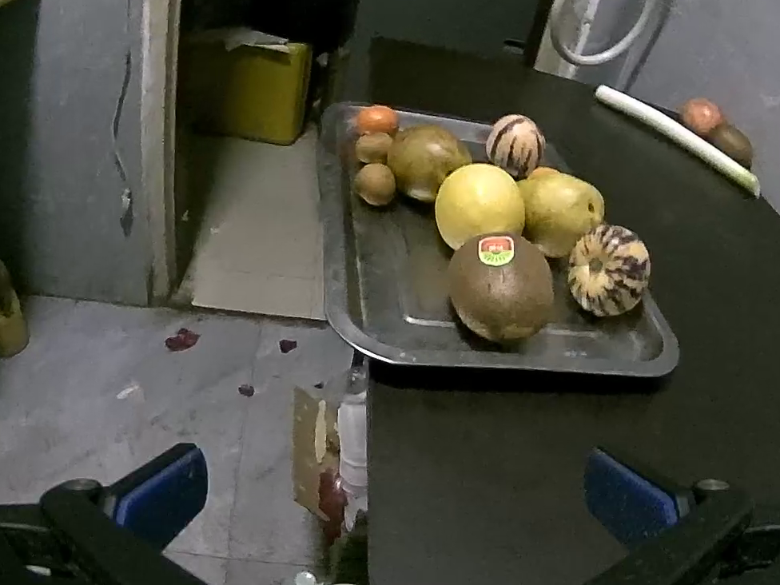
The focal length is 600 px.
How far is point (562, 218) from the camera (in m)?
0.363
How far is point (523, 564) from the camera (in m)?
0.222
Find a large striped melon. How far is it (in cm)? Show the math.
Position in the image: (517, 146)
Endpoints: (492, 128), (540, 160)
Size in the image = √((540 − 492)² + (160 − 128)²) = 58 px
Real size ≈ 4.7 cm
Depth = focal length × real size / size in the image = 600 × 4.7 / 58 = 48.6 cm
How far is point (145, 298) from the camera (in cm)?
131.8
